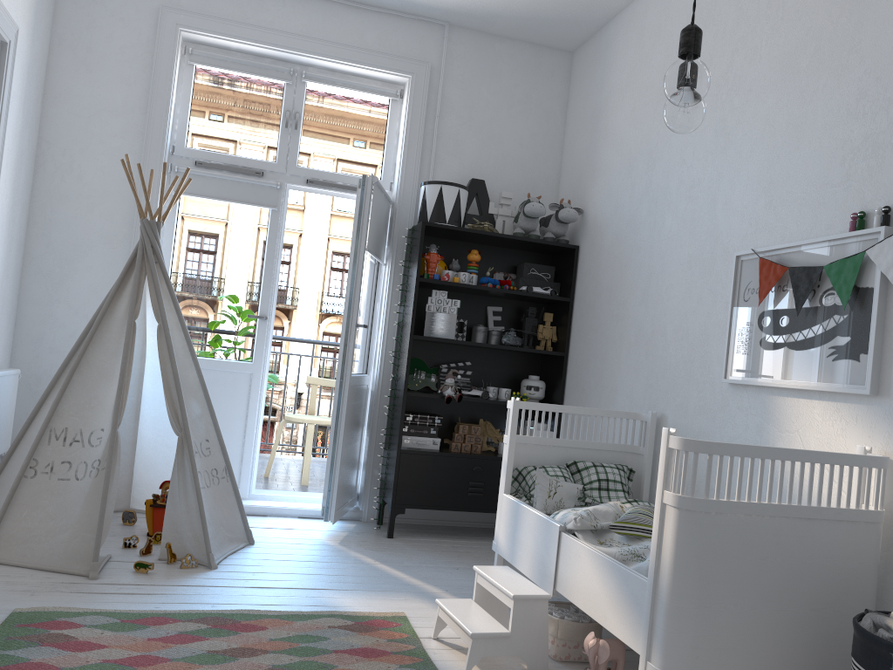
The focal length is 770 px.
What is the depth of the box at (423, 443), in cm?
427.7
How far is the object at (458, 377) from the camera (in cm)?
441.5
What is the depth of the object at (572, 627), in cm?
266.7
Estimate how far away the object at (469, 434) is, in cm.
441.0
